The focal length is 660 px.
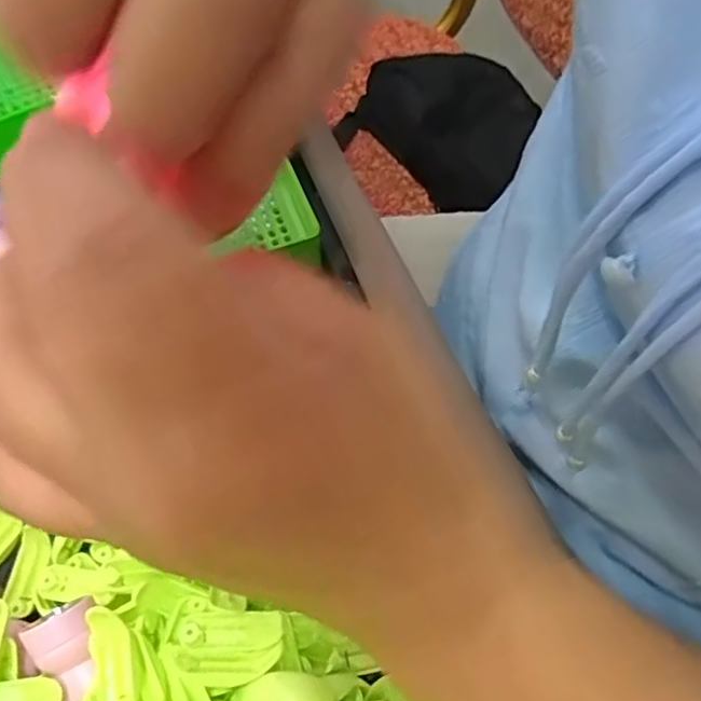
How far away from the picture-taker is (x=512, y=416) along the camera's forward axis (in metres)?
0.335

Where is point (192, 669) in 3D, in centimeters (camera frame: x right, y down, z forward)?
(-5.9, 12.1, 24.0)

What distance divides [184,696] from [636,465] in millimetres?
202

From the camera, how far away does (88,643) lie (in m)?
0.248

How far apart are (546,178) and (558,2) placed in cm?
58.3

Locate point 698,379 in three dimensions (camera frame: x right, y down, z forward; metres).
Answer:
(0.094, 0.009, 0.177)

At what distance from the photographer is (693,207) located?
17.7cm

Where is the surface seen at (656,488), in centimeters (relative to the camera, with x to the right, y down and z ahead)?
(12.8, 5.9, 27.0)

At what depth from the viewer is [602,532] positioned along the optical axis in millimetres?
306

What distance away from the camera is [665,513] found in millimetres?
270

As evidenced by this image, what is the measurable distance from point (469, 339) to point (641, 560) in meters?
0.153

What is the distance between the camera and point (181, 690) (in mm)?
234

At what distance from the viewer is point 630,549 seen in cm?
29.2

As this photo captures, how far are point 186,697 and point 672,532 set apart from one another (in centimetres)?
20.4

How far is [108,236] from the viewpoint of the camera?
0.108m

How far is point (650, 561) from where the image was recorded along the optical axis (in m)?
0.282
